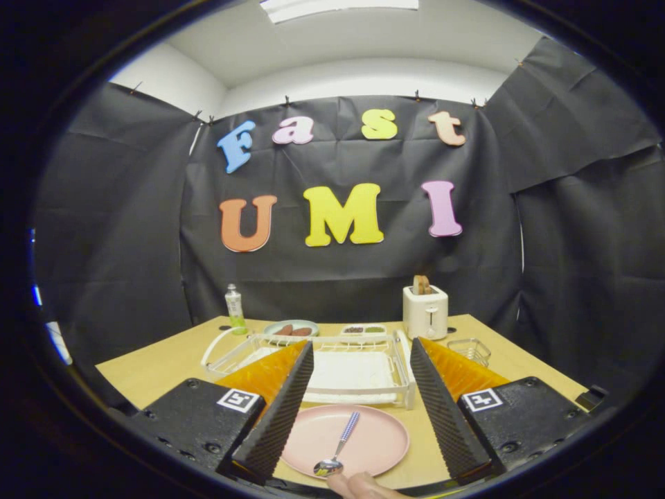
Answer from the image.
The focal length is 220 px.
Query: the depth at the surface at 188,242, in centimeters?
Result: About 104.7 cm from the camera.
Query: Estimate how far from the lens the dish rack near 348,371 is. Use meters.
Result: Its depth is about 0.434 m.
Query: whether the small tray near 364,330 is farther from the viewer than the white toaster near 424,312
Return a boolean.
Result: true
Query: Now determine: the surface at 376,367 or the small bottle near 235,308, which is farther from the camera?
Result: That would be the small bottle near 235,308.
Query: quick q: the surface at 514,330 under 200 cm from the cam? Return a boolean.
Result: true
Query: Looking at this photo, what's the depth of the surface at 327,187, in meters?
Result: It's 1.020 m away.
